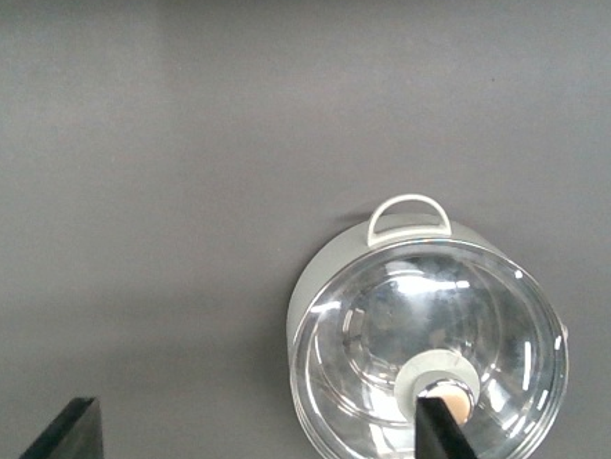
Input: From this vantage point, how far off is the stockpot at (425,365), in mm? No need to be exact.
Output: 424
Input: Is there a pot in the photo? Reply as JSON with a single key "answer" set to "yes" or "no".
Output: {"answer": "yes"}
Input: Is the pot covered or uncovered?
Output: The pot is covered with a clear lid.
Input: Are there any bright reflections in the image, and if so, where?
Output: Yes, there are bright reflections on the shiny transparent lid.
